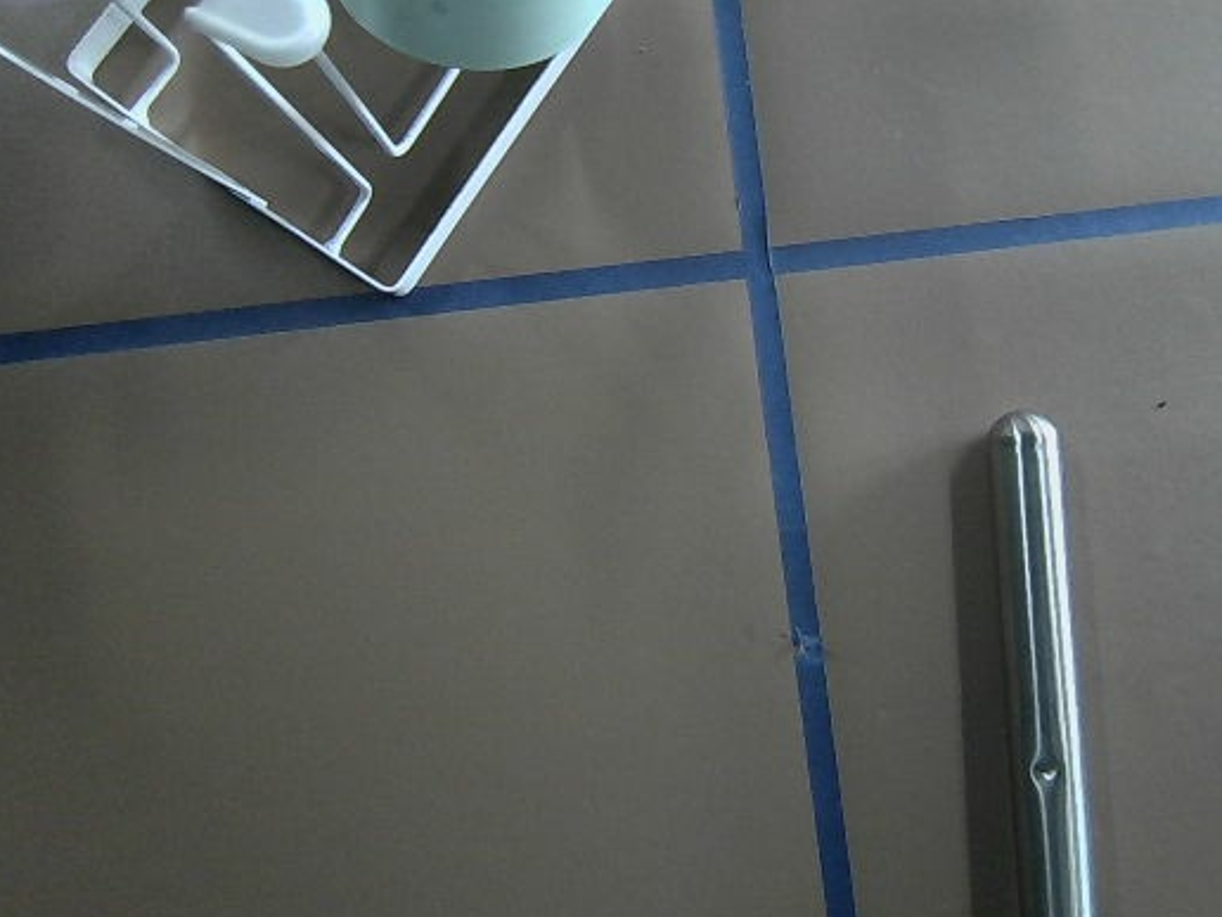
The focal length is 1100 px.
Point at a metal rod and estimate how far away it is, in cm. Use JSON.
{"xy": [1052, 813], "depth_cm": 36.2}
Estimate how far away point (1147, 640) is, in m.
0.386
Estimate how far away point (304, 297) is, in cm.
37.2
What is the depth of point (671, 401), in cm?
37.8
